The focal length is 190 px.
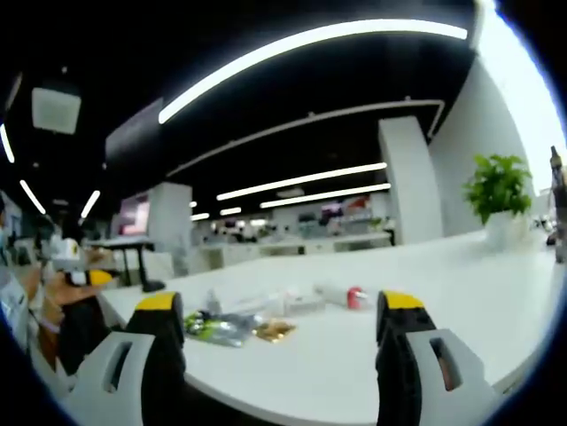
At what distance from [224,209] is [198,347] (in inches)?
218.74

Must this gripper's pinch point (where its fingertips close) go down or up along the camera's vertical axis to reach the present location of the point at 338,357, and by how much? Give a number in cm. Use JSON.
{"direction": "down", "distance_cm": 13.3}

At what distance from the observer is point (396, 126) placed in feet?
8.07

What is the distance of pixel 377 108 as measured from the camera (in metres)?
2.33

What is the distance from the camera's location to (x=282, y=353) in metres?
0.21

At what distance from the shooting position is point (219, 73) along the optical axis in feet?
4.86

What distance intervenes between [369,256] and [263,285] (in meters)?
0.59

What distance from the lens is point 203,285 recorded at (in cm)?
61.6

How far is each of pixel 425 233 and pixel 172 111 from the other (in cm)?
397.4

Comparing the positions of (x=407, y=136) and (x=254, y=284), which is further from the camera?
(x=407, y=136)

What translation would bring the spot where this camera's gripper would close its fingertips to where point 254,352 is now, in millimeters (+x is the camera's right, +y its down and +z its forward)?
(-49, 147, 83)

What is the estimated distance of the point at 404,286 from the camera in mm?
372

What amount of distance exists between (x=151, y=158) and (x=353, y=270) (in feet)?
3.36

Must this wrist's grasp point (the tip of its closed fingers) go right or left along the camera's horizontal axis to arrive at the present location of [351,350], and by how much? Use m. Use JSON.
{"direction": "right", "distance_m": 0.084}

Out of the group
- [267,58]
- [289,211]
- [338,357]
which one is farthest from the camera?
[289,211]

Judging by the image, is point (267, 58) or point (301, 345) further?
point (267, 58)

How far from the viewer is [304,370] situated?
16.3cm

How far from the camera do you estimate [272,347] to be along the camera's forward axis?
0.739ft

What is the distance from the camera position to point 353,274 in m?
0.60

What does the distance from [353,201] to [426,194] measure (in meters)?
2.71

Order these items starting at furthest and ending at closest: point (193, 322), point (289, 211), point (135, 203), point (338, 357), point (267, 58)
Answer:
point (289, 211) > point (267, 58) > point (135, 203) > point (193, 322) > point (338, 357)

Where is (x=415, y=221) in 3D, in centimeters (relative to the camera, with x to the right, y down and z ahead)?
(202.7, 15.3, 230.8)

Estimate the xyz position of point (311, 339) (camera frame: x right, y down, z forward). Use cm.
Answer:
(4.7, 19.8, 23.8)

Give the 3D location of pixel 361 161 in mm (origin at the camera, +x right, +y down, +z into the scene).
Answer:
(2090, -1273, 4412)

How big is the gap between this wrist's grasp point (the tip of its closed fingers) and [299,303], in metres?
0.25

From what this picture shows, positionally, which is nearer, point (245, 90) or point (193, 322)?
point (193, 322)

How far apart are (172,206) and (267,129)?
3.19m
